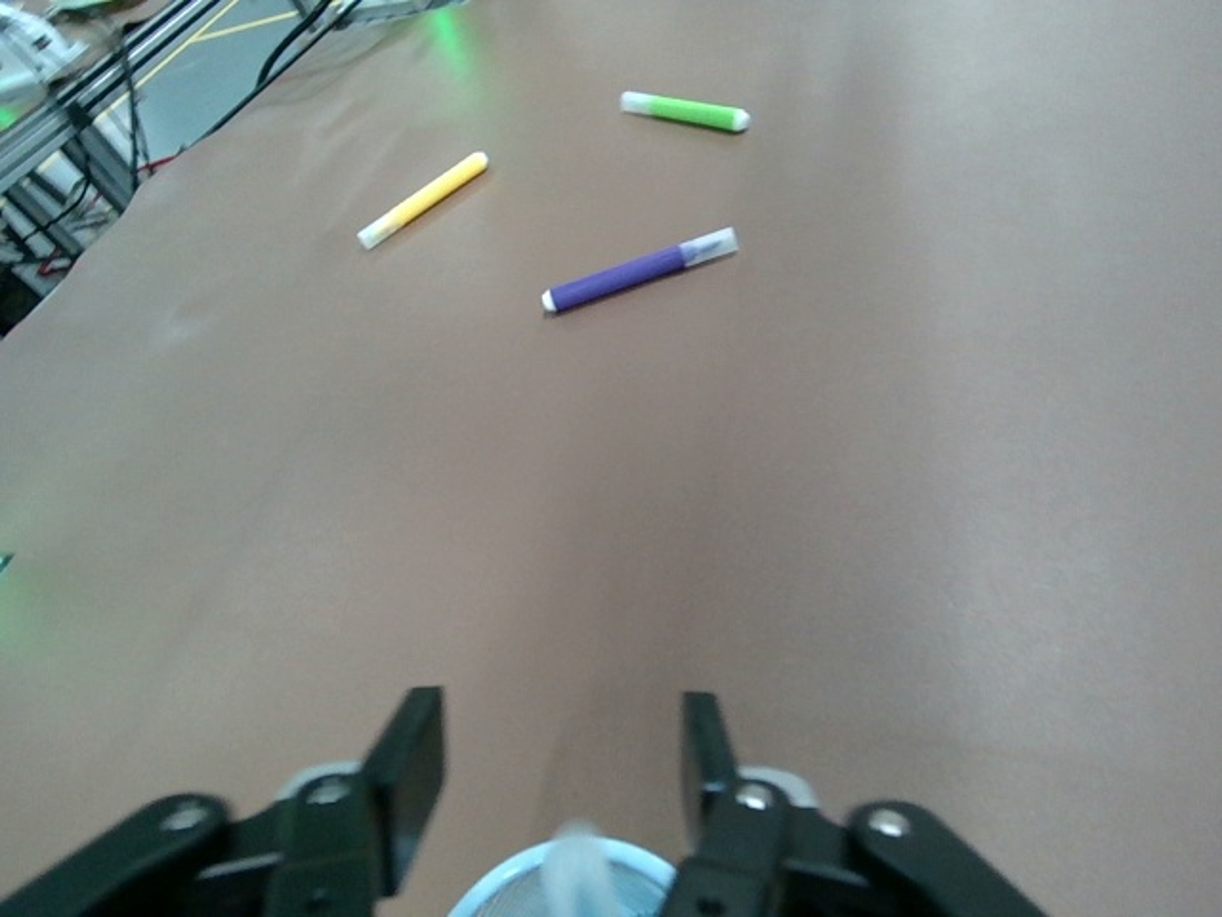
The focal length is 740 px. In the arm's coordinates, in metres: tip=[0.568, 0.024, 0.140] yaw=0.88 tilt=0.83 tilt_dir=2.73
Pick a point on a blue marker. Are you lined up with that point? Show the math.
Blue marker: at (718, 243)
Where the gripper would land, going straight down: (700, 855)
Gap right in the image ≈ 0.044 m
Gap up in the image ≈ 0.354 m
Image right, in the arm's axes = (cos(yaw), sin(yaw)) = (cos(0.88), sin(0.88)) = (0.637, 0.771)
Image up, in the arm's axes = (-sin(yaw), cos(yaw)) = (-0.771, 0.637)
Move = gap right × image right + gap up × image up = 0.044 × (0.637, 0.771) + 0.354 × (-0.771, 0.637) = (-0.245, 0.259) m
Target = tip + move = (0.568, 0.024) + (-0.245, 0.259) = (0.323, 0.283) m
Distance to move = √((-0.245)² + 0.259²) = 0.357 m
Lined up (within 0.02 m)? 0.357 ≥ 0.02, so no
